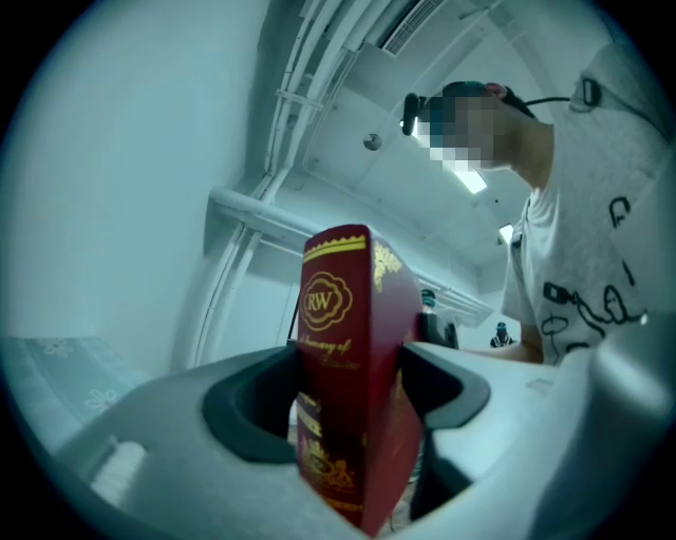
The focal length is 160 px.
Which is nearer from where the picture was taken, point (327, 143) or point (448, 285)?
point (327, 143)

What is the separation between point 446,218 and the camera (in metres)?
2.72

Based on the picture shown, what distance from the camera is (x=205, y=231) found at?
139.1 centimetres

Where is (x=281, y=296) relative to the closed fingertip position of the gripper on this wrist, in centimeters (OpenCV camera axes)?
(-76.6, 27.4, 178.8)

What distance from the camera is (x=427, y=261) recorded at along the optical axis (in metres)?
3.19

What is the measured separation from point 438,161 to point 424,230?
154.9 cm

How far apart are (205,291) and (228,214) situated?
91.3 cm

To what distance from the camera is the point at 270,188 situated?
5.237 feet

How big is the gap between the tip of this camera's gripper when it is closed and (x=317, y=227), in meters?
1.71

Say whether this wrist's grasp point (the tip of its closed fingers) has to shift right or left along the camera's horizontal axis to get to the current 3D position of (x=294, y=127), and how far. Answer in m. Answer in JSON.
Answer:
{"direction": "left", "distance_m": 0.500}

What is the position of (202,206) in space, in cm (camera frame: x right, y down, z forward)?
(-134.8, -62.5, 117.8)

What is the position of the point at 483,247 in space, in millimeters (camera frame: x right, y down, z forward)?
(3503, -586, 3173)

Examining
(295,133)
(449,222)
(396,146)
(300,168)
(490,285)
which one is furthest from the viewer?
(490,285)

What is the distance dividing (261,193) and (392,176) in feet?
6.23

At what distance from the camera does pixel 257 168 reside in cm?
184.8

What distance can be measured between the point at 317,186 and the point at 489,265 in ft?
16.84

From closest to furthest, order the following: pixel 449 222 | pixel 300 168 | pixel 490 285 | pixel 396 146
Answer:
pixel 396 146, pixel 300 168, pixel 449 222, pixel 490 285

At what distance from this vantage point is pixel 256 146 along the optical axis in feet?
5.17

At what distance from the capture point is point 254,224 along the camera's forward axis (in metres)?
1.58

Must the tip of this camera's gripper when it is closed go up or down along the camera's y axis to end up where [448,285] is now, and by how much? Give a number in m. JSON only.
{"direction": "down", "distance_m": 0.248}

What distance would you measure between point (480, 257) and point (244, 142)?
5520mm

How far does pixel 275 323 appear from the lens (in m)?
1.79

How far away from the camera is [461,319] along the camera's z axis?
13.060 feet

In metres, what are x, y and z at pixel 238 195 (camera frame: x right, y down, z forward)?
(-1.060, -0.769, 1.364)

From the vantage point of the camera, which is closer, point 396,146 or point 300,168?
point 396,146

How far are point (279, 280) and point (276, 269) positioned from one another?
143 mm

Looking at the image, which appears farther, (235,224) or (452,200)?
(452,200)
